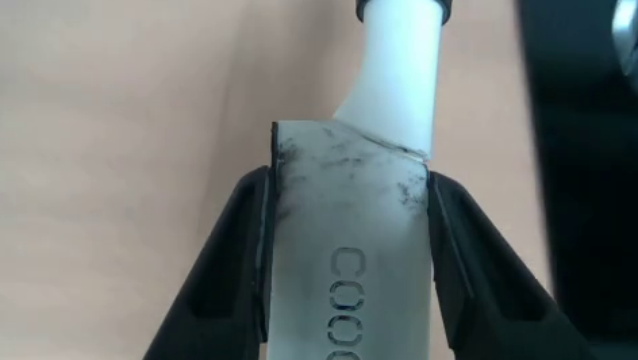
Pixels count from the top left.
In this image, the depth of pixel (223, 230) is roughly 10.1 cm.
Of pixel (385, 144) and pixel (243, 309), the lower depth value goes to pixel (243, 309).
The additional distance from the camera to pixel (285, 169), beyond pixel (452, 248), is 2.2 cm.
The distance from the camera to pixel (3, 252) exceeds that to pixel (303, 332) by 13.1 cm.
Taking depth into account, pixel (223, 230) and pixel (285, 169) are 2.8 cm apart.
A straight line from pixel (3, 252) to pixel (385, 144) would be 23.5 cm long.
